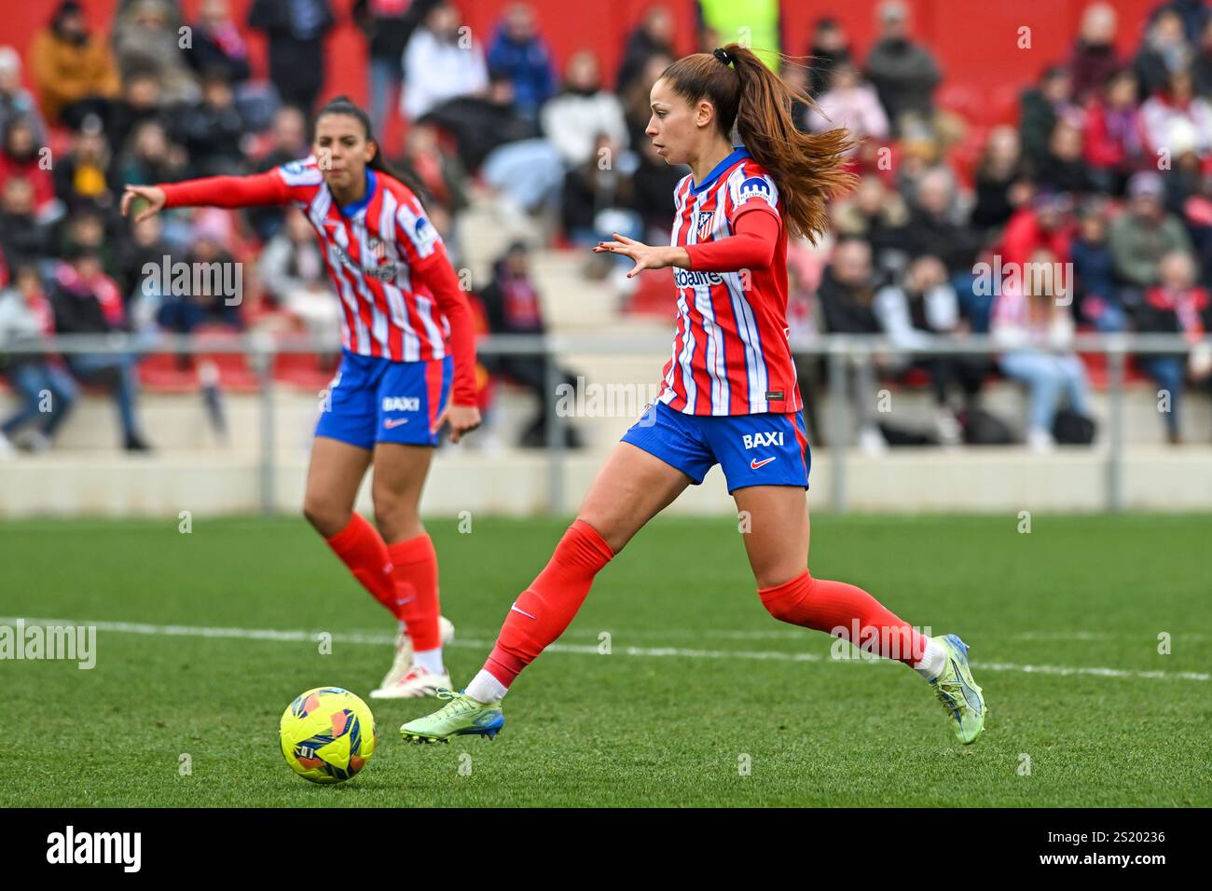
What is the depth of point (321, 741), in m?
5.816
